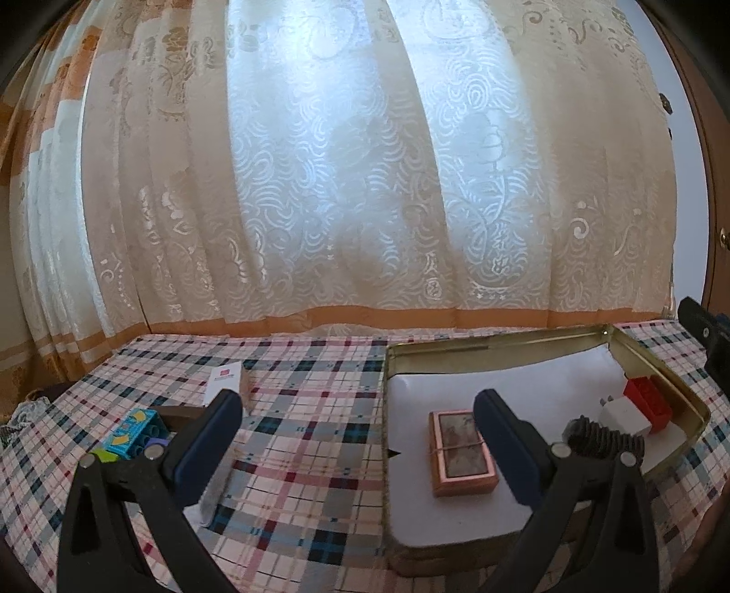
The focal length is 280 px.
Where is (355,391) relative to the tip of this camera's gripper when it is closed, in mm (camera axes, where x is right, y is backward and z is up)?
(-2, -157, -49)

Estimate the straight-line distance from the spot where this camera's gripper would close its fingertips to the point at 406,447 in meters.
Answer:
0.10

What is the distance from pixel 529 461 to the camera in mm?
61

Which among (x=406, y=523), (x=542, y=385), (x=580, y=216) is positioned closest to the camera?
(x=406, y=523)

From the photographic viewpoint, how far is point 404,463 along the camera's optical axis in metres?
0.18

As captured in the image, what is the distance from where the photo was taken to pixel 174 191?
1.185 feet

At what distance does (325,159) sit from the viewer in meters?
0.35

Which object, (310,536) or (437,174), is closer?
(310,536)

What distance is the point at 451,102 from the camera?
260 mm

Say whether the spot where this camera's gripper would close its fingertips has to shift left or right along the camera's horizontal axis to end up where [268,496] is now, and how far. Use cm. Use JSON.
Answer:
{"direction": "left", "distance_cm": 6.6}

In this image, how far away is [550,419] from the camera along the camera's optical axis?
19.2 centimetres

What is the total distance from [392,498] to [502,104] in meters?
0.41

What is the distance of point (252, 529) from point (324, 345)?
27.1cm

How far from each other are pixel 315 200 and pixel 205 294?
24.8 cm

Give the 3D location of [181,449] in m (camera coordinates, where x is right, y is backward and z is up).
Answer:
(-0.052, -0.063, -0.040)

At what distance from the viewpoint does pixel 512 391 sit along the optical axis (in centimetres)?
23.8

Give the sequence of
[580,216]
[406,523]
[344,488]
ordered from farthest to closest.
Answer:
1. [580,216]
2. [344,488]
3. [406,523]

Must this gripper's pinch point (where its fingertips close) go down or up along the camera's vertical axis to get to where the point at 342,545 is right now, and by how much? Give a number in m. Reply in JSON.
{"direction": "down", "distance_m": 0.112}

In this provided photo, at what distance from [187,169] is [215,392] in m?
0.36

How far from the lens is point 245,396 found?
0.27 metres

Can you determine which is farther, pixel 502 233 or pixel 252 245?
pixel 252 245

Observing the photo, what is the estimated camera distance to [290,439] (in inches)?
8.93

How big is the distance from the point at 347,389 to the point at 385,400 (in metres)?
0.10

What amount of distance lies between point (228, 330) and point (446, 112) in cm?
46.6

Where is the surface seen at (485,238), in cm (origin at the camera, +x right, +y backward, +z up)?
(16.6, -32.4, 9.5)

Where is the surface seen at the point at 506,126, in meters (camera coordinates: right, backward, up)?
(0.183, -0.248, 0.227)

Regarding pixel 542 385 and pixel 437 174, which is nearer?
pixel 542 385
